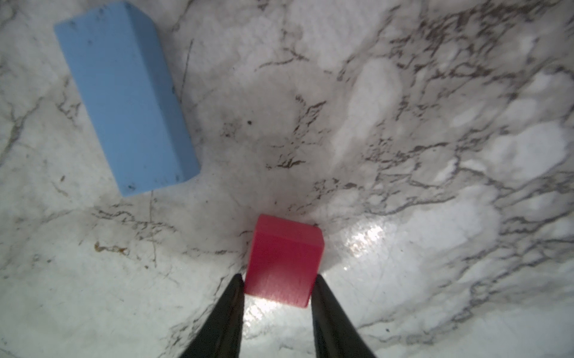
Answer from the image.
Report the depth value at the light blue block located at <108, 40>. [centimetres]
7
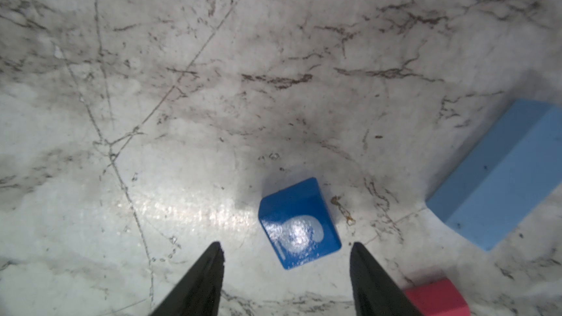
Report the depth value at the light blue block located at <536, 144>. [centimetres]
9
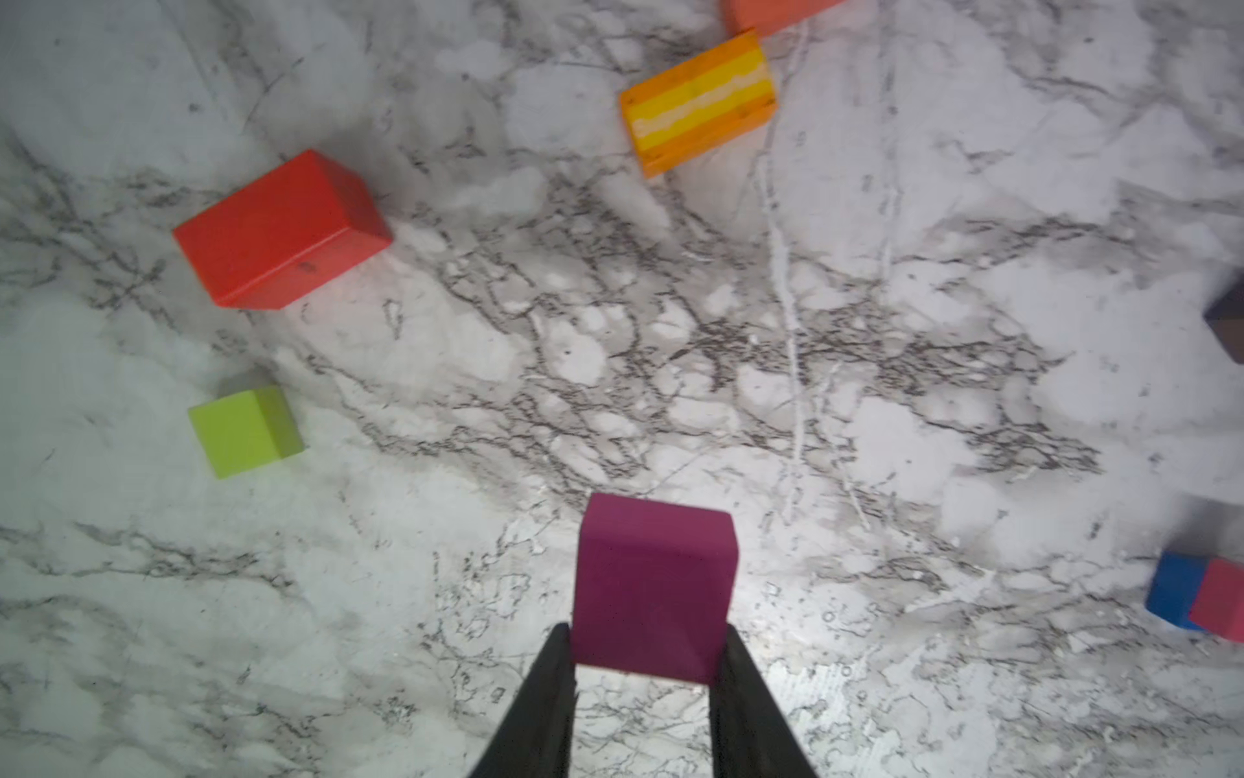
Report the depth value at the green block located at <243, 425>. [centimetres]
18
